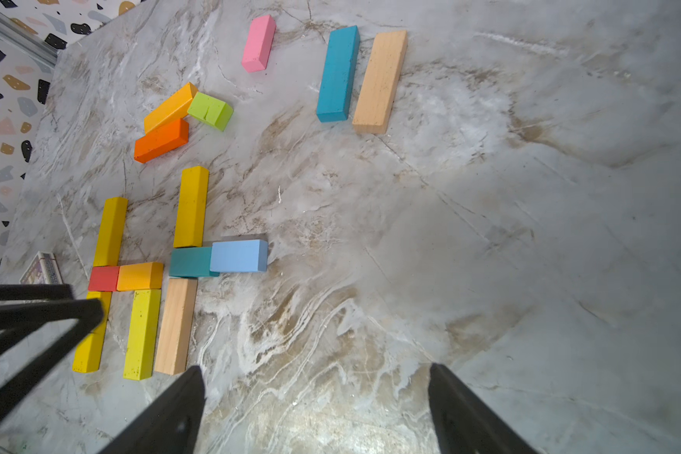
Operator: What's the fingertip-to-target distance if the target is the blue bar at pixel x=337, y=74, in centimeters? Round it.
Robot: approx. 26 centimeters
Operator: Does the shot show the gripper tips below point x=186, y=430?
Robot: no
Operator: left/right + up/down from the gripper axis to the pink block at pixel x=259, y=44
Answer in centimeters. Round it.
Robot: 7 centimeters left, 14 centimeters up
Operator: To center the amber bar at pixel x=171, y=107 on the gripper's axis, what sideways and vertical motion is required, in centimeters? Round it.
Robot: 20 centimeters left, 7 centimeters up
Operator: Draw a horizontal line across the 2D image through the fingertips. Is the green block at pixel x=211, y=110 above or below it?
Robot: above
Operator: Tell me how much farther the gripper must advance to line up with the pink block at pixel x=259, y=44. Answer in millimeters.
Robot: approx. 309 millimeters
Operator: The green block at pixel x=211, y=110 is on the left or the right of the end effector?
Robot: left
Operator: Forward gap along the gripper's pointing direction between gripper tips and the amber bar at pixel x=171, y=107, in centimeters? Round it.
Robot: approx. 32 centimeters
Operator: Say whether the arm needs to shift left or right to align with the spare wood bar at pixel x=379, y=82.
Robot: right
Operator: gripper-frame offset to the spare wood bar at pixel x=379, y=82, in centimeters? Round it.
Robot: 5 centimeters right, 9 centimeters up, 21 centimeters forward
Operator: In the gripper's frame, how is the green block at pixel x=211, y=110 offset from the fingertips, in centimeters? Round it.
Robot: 13 centimeters left, 7 centimeters up, 28 centimeters forward
